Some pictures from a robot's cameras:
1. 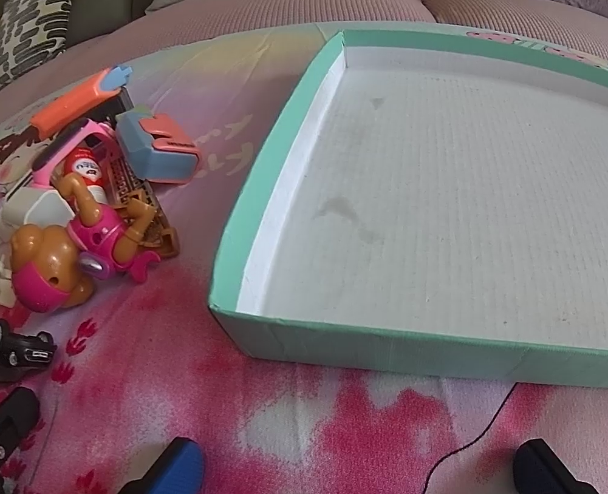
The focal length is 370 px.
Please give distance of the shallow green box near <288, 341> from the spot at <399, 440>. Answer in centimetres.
4.3
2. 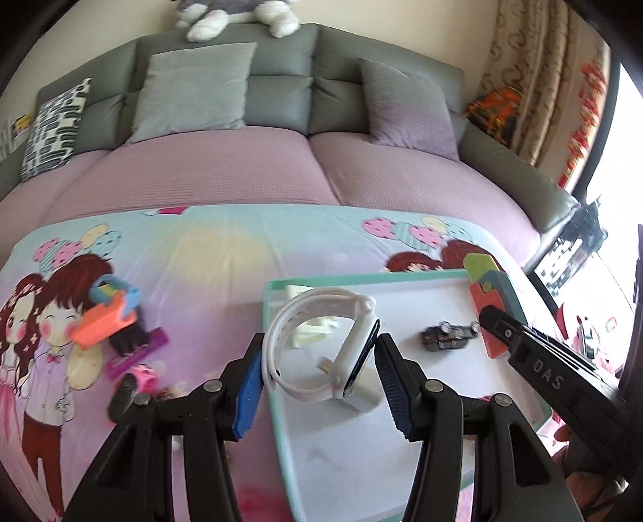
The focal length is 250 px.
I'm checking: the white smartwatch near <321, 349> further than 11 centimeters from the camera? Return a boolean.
true
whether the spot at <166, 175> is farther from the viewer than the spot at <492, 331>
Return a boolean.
true
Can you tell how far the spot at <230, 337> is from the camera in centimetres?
21.9
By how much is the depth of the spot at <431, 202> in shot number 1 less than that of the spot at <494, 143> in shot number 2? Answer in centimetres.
68.0
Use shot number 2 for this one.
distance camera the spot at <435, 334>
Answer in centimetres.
21.8
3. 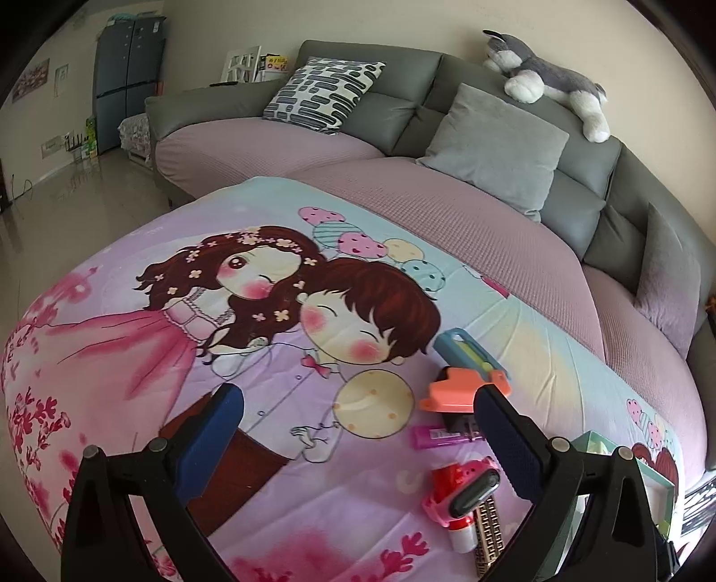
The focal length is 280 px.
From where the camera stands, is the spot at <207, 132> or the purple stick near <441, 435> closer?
purple stick near <441, 435>
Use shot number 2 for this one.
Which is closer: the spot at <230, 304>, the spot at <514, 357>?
spot at <514, 357>
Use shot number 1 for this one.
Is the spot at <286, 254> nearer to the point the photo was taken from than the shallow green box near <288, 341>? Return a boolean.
false
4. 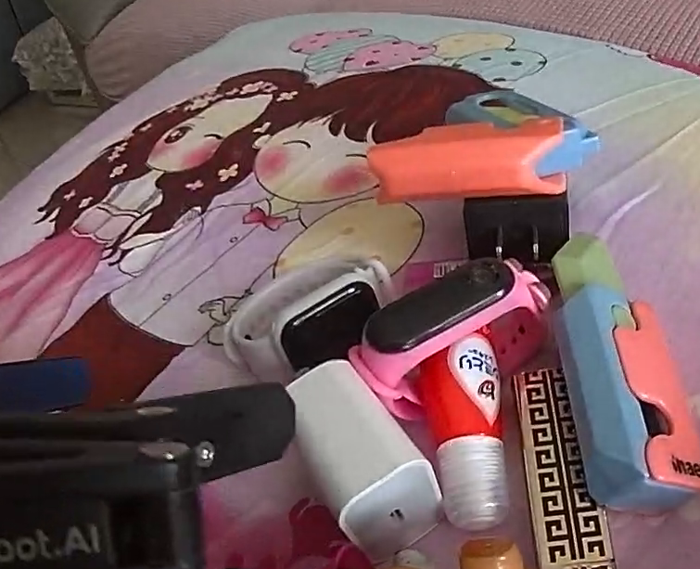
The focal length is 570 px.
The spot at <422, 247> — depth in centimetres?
24.0
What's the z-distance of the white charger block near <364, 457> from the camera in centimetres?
13.2
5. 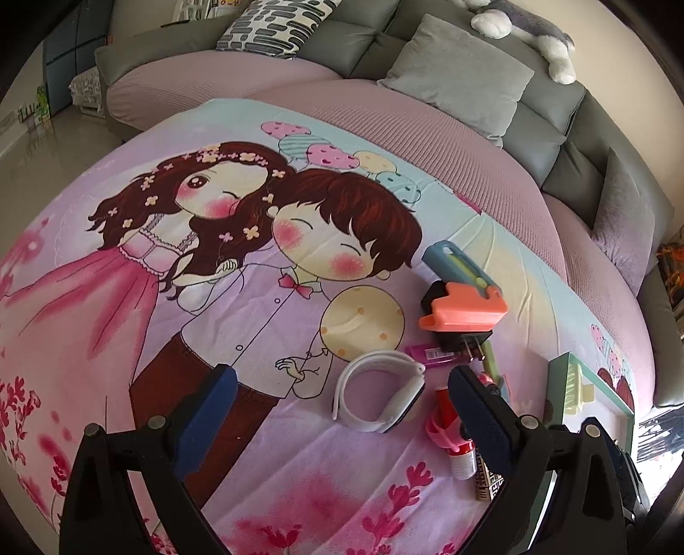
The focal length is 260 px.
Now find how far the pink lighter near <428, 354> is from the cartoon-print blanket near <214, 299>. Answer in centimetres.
15.8
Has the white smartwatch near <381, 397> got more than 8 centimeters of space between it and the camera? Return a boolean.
true
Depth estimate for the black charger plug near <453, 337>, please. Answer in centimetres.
17.4
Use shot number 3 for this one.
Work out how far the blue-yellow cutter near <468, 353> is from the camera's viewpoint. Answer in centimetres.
21.0
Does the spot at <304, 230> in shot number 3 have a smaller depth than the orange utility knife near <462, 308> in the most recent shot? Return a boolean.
false
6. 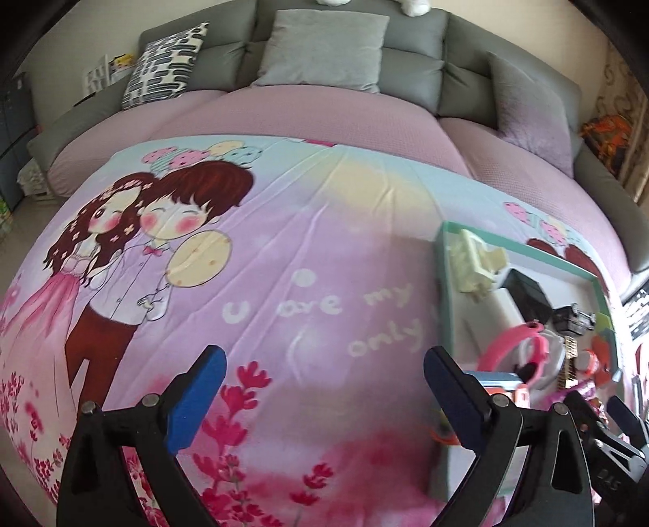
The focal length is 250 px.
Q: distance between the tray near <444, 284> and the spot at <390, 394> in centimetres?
9.3
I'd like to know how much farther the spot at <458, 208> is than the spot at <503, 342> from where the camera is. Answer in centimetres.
14.3
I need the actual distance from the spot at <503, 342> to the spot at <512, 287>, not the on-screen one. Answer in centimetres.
7.2
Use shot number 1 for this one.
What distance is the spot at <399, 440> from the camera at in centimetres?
9.4
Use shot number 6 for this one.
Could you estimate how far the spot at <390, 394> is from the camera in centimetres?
15.2
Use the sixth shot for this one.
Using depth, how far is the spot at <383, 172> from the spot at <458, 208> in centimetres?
10.8
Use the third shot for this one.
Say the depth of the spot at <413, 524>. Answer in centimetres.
14.7
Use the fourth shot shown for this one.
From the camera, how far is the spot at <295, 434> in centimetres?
14.8
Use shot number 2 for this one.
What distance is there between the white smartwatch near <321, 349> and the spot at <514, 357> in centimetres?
16.5
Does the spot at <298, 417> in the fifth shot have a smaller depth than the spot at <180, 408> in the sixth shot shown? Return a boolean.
false
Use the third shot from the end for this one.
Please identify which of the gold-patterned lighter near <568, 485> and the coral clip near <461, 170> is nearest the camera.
gold-patterned lighter
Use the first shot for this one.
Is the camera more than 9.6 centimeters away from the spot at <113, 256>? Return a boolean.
true
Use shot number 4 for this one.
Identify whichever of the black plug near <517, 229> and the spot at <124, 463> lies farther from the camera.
black plug near <517, 229>
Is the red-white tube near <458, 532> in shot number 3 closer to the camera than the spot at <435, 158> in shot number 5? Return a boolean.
true
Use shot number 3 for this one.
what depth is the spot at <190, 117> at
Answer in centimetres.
79.3
